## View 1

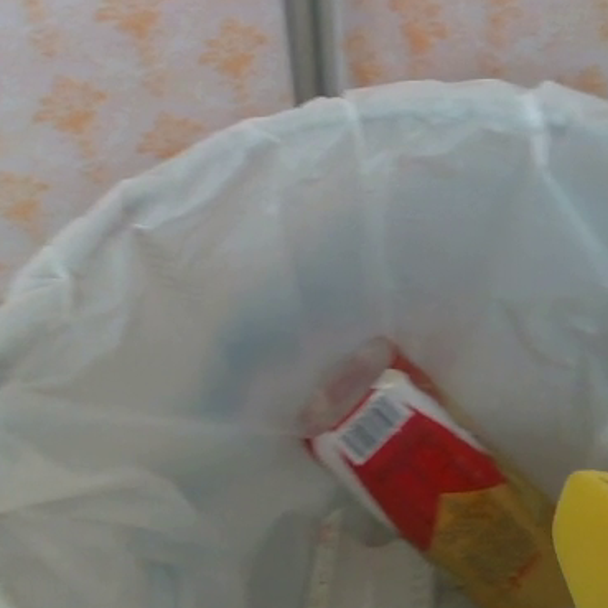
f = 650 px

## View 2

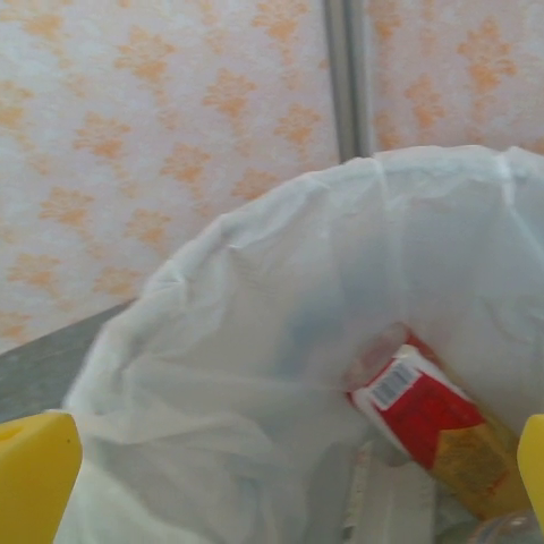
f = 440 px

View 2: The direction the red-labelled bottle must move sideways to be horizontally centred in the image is left.
